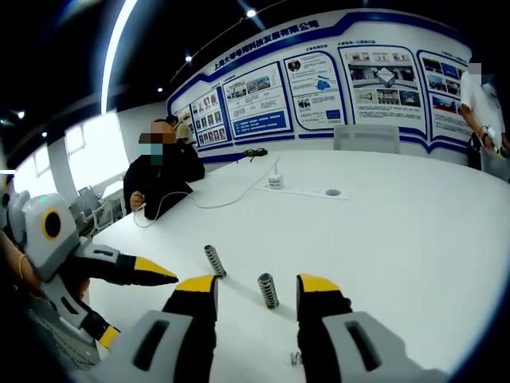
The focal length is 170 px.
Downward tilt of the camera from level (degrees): 21 degrees
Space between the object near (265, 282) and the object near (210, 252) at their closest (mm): 82 mm
